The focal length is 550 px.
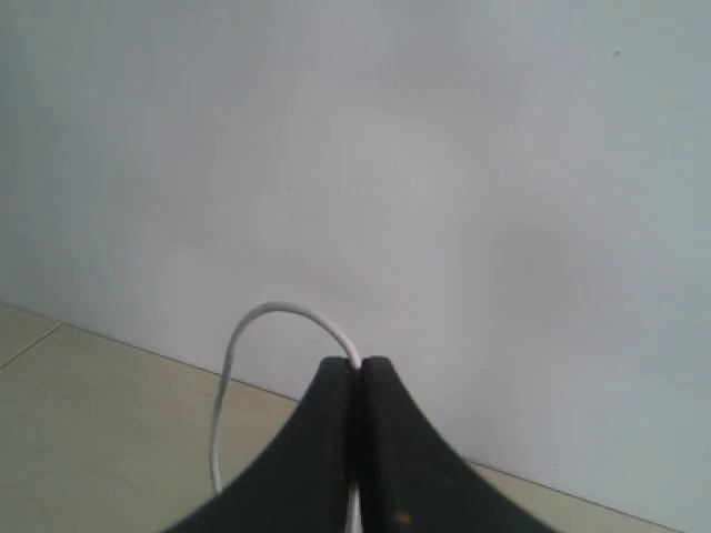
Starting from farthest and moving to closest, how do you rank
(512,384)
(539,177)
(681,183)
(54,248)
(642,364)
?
(54,248)
(512,384)
(642,364)
(539,177)
(681,183)

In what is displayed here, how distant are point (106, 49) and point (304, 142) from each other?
0.931 ft

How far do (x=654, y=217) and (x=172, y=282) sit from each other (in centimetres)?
65.0

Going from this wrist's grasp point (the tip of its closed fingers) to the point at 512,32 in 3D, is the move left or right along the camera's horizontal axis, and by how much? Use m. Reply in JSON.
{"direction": "right", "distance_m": 0.136}

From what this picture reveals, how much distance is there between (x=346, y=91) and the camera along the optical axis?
0.564 metres

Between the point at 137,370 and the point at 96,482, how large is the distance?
214 millimetres

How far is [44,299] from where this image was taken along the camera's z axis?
1.025 meters

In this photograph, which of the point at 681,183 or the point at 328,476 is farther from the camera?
the point at 681,183

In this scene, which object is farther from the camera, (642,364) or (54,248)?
(54,248)

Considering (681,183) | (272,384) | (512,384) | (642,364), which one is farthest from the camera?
(272,384)

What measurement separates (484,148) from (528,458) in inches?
16.09

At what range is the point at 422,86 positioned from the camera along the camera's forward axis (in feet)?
1.731

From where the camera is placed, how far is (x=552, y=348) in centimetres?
60.4

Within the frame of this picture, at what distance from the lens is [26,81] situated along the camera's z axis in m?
0.765

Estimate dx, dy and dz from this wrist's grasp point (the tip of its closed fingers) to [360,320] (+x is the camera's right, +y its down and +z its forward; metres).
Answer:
(0.009, 0.066, 0.588)

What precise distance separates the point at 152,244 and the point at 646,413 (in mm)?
675

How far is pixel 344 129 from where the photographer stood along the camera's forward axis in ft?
1.923

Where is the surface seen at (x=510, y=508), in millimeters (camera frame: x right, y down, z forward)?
(19, 32, 66)

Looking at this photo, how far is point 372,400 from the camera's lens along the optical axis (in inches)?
3.78

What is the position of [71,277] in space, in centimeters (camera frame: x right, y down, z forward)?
(-48.5, 5.5, 95.0)

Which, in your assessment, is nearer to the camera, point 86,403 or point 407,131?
point 407,131

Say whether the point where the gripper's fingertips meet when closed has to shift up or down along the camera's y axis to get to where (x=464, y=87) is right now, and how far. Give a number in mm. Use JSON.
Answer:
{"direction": "up", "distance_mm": 179}

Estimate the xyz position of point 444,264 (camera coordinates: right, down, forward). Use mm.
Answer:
(102, 22, 613)

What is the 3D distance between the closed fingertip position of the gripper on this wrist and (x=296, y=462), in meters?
0.044

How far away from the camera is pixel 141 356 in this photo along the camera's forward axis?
945mm

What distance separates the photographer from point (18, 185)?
890 millimetres

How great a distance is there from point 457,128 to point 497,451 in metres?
0.430
